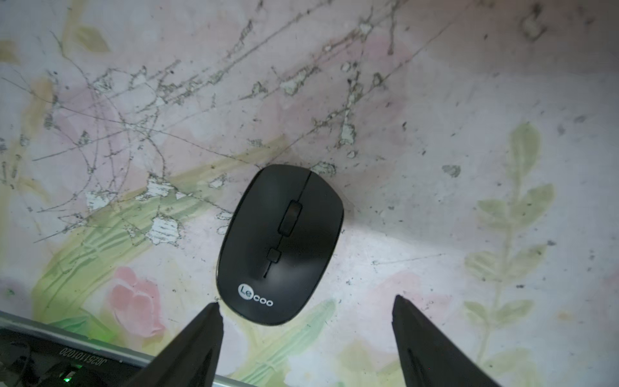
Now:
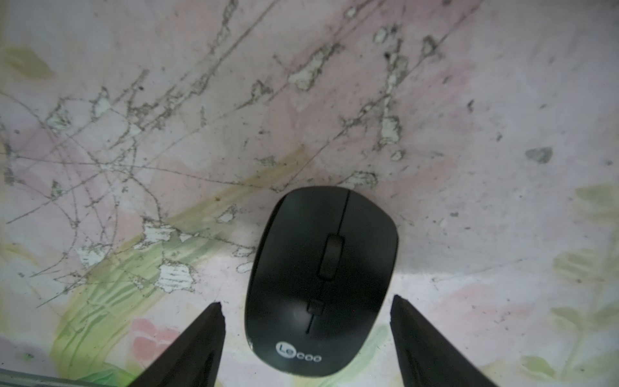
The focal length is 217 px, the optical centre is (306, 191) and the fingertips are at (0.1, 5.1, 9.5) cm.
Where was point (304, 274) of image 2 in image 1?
[268, 229]
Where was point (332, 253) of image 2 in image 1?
[291, 215]
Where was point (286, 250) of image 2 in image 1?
[257, 209]
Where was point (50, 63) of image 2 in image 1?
[109, 42]
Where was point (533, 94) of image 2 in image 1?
[446, 125]
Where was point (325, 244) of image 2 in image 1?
[287, 208]
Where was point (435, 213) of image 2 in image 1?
[377, 205]
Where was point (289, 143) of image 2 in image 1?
[274, 132]
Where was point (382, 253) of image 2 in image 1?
[330, 224]
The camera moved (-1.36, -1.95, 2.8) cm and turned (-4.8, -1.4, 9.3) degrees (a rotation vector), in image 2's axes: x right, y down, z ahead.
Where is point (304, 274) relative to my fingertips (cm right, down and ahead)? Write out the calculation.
In image 1: (268, 229)
Lens distortion: small
Corrected for the turn = (268, 229) rotated by (4.8, 1.4, -9.3) degrees = (279, 216)
Disparity in y = 216 - 274 = -58 px
Pixels from centre = 216 - 191 = 25 px
Depth = (focal length × move down - pixels from centre × move ahead) / disparity = (217 × (-1.95) - 25 × 2.8) / (-58) = (-423.15 - 70) / (-58) = -493.15 / (-58) = 8.5 cm
Right of the camera ≈ -0.1 cm
Down from the camera ≈ 3.0 cm
From the fingertips = (right, down, depth) - fingertips = (-0.1, 3.0, 8.5) - (0.1, 5.1, 9.5) = (-0.2, -2.1, -1.0) cm
Between the fingers? no
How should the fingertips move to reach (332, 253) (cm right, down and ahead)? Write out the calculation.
In image 1: (291, 215)
Lens distortion: small
Corrected for the turn = (291, 215) rotated by (4.8, 1.4, -9.3) degrees = (299, 198)
Disparity in y = 198 - 253 = -55 px
Pixels from centre = 198 - 191 = 7 px
Depth = (focal length × move down - pixels from centre × move ahead) / disparity = (217 × (-1.95) - 7 × 2.8) / (-55) = (-423.15 - 19.6) / (-55) = -442.75 / (-55) = 8.1 cm
Right of the camera ≈ 1.0 cm
Down from the camera ≈ 2.1 cm
From the fingertips = (right, down, depth) - fingertips = (1.0, 2.1, 8.1) - (0.1, 5.1, 9.5) = (0.9, -3.0, -1.4) cm
Between the fingers? no
